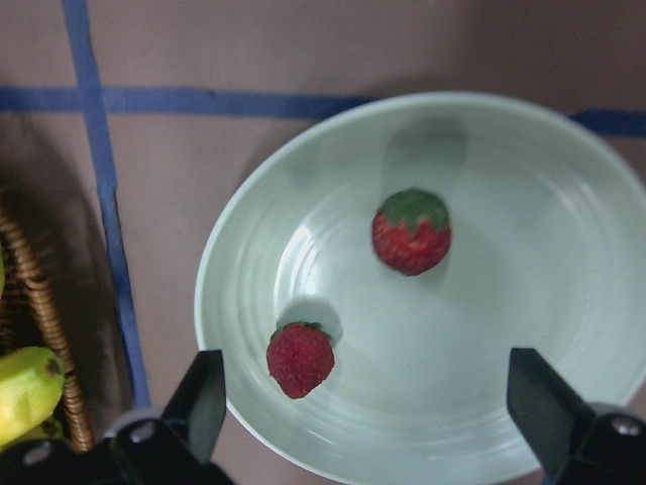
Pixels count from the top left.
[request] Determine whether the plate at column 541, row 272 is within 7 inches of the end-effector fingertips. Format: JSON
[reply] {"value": true}
